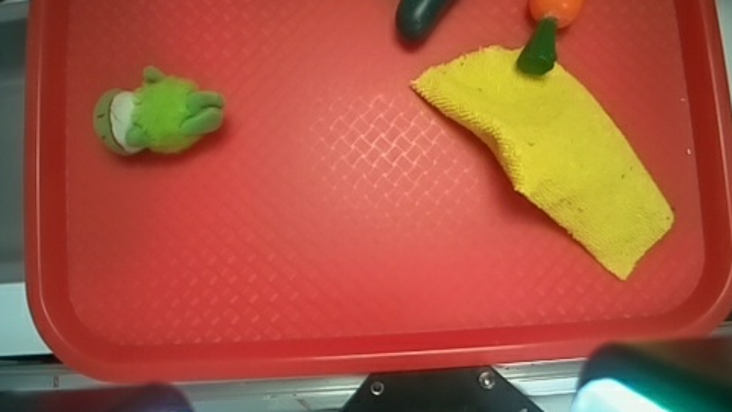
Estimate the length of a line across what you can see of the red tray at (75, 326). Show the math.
Physical size ≈ 40.6 cm
Edges: (26, 133), (727, 102)
Size in the image = √((727 − 26)² + (133 − 102)²) = 702 px
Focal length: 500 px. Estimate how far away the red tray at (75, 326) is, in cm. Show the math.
Depth = focal length × physical size / size in the image = 500 × 40.6 / 702 = 28.9 cm
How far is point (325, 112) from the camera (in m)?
0.289
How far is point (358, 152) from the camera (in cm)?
28.9
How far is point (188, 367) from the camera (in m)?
0.270
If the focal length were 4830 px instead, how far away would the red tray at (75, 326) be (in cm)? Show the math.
Depth = focal length × physical size / size in the image = 4830 × 40.6 / 702 = 279.3 cm
